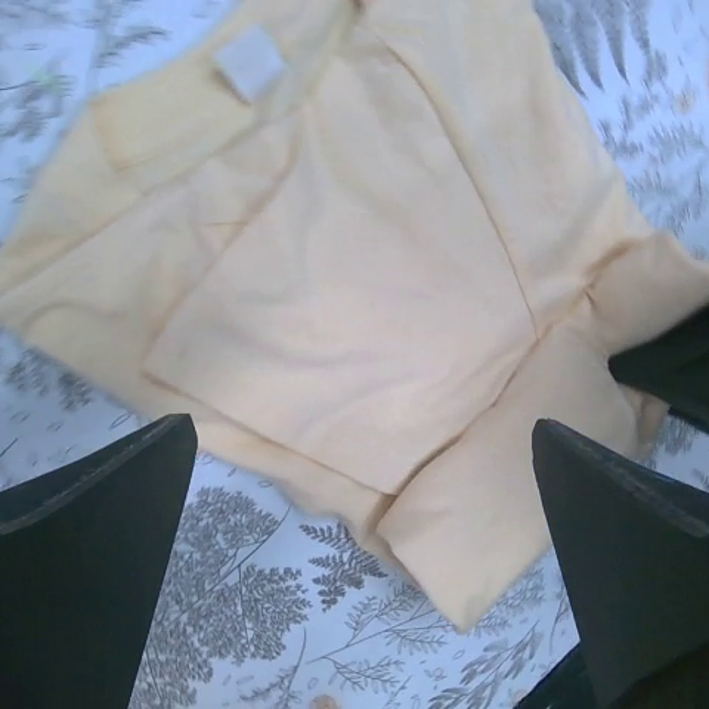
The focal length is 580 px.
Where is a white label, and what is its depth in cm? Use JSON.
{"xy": [251, 62], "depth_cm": 27.0}
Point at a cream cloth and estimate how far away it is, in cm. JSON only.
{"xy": [386, 265], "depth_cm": 30.1}
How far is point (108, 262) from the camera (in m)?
0.263
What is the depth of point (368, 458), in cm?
31.0
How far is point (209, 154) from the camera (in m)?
0.270
